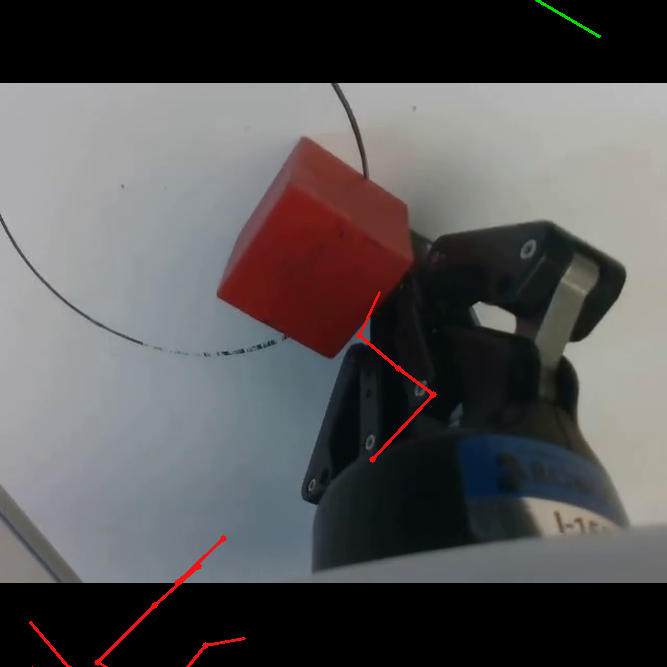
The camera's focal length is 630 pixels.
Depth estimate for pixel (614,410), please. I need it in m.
0.303
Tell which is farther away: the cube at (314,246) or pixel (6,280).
pixel (6,280)
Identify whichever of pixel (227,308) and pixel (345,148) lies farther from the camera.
pixel (227,308)
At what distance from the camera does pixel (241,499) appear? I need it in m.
0.353
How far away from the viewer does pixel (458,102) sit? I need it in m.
0.226
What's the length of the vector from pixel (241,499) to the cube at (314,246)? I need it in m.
0.211
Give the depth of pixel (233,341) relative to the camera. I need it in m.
0.291
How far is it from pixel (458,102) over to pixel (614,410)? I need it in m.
0.166
